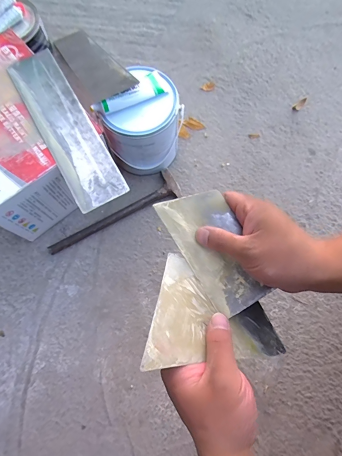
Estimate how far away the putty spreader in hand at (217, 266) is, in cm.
31.8
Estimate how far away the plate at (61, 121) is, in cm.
52.3
